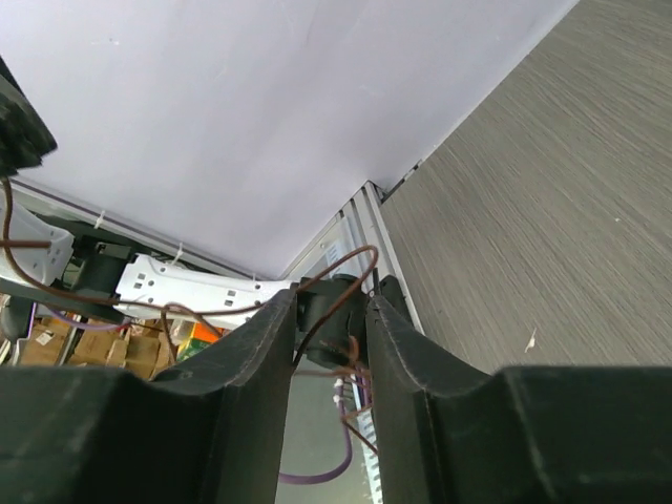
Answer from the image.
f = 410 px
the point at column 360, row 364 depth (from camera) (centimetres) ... 41.9
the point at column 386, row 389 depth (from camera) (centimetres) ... 9.3
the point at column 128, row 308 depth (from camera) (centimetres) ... 42.7
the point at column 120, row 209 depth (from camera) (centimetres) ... 67.3
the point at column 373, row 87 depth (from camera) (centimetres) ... 58.3
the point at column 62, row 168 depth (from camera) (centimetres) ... 61.1
